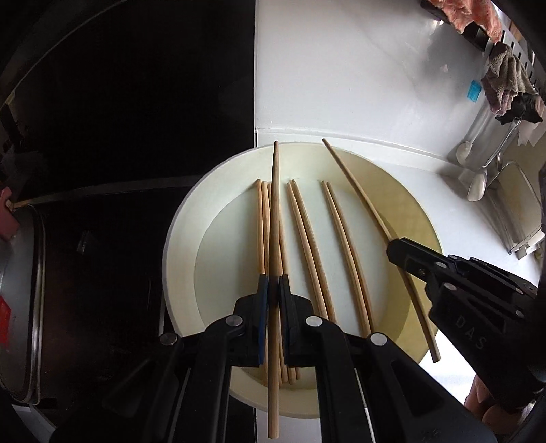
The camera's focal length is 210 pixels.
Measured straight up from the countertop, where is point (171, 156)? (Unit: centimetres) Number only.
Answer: 5.3
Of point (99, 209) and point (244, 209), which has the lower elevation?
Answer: point (99, 209)
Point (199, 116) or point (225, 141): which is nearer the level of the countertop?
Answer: point (225, 141)
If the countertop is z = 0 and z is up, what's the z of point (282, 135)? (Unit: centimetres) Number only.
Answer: 3.5
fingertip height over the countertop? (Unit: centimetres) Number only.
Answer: 10.1
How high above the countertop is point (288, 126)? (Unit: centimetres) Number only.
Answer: 4.7
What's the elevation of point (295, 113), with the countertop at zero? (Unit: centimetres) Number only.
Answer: 7.2
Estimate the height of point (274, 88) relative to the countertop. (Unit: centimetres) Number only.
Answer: 11.7
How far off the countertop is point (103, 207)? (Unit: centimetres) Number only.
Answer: 0.0
